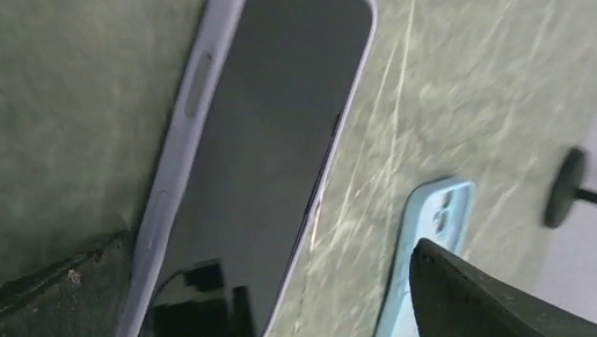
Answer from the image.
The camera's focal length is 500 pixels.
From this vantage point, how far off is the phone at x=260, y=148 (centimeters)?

17 centimeters.

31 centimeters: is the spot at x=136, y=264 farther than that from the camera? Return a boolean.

False

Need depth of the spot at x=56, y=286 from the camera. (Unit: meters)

0.10 meters.

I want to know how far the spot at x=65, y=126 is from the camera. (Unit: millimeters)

125 millimeters.

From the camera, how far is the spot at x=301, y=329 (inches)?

10 inches.

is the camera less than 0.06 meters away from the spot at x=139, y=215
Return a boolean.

False

